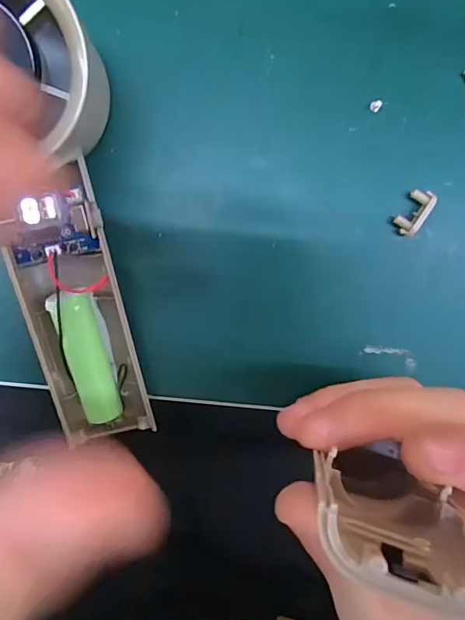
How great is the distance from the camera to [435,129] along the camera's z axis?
0.18 m

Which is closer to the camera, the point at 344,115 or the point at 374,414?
the point at 374,414

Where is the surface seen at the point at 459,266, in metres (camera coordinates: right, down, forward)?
(0.096, -0.019, 0.190)

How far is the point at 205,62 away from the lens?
0.569 ft

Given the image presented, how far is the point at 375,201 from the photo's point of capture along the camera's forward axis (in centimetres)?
18.6

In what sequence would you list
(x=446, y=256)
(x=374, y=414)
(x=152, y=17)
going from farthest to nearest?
(x=446, y=256) → (x=152, y=17) → (x=374, y=414)

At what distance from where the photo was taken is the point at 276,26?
0.17 meters

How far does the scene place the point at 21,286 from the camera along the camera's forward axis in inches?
6.09

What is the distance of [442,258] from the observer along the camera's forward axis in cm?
18.9

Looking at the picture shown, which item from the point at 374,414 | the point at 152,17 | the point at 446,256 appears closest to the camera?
the point at 374,414

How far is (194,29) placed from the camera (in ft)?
0.56

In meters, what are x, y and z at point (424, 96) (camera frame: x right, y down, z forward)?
(0.077, -0.085, 0.178)

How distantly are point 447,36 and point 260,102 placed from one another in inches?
3.09

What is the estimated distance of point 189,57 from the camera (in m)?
0.17

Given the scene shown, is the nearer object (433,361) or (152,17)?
(152,17)

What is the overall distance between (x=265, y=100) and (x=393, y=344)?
0.11 metres

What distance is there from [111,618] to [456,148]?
27.6cm

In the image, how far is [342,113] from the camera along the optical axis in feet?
0.59

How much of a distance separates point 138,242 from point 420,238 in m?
0.12

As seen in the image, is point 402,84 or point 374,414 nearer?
point 374,414

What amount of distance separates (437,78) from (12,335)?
0.20 metres

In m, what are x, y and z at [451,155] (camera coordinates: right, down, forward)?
(0.088, -0.063, 0.180)

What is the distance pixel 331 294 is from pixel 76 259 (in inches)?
4.17
